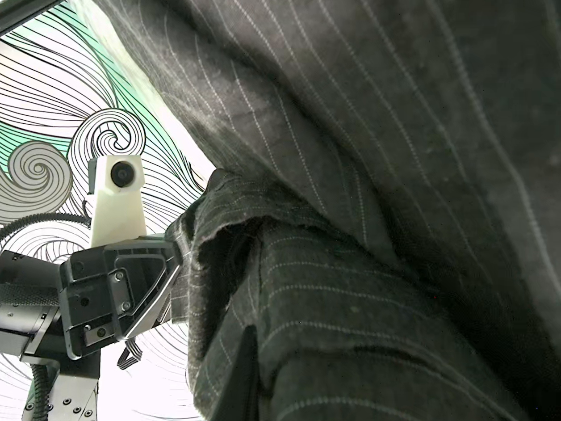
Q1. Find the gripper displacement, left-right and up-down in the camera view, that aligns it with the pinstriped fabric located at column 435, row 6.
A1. Move 1.2in right and 3.4in up to align with the pinstriped fabric located at column 435, row 6.

